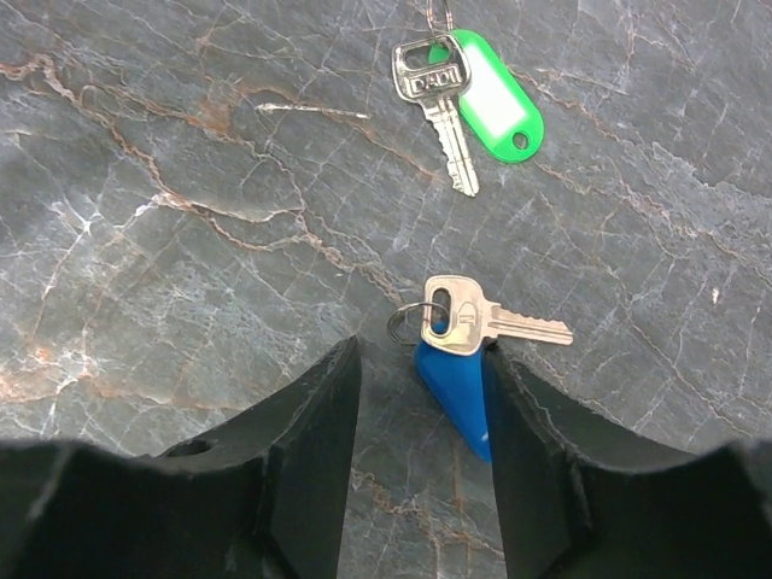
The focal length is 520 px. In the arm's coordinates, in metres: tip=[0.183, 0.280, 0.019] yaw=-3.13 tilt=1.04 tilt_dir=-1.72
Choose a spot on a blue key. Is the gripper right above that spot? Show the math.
Blue key: pixel (451, 373)
Where the gripper would land: (412, 350)
Offset right in the picture ≈ 0.011 m
Offset up in the picture ≈ -0.007 m
Picture right, in the arm's axes = (cos(yaw), sin(yaw)) = (cos(-3.13), sin(-3.13)) = (-1.000, -0.012)
Picture up, in the arm's axes = (-sin(yaw), cos(yaw)) = (0.012, -1.000)
Move = offset right · picture right + offset up · picture up = 0.011 · (-1.000, -0.012) + (-0.007) · (0.012, -1.000) = (-0.011, 0.007) m
Goal = tip + move = (0.183, 0.280) + (-0.011, 0.007) = (0.172, 0.287) m
Distance to move = √((-0.011)² + 0.007²) = 0.013 m
Lined up (within 0.02 m)? 0.013 < 0.02, so yes
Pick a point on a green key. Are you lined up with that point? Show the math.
Green key: pixel (501, 113)
Where the gripper would land: (412, 350)
Offset right in the picture ≈ 0.028 m
Offset up in the picture ≈ 0.078 m
Picture right, in the arm's axes = (cos(yaw), sin(yaw)) = (cos(-3.13), sin(-3.13)) = (-1.000, -0.012)
Picture up, in the arm's axes = (-sin(yaw), cos(yaw)) = (0.012, -1.000)
Move = offset right · picture right + offset up · picture up = 0.028 · (-1.000, -0.012) + 0.078 · (0.012, -1.000) = (-0.027, -0.078) m
Goal = tip + move = (0.183, 0.280) + (-0.027, -0.078) = (0.156, 0.202) m
Distance to move = √((-0.027)² + (-0.078)²) = 0.083 m
Lined up (within 0.02 m)? 0.083 ≥ 0.02, so no
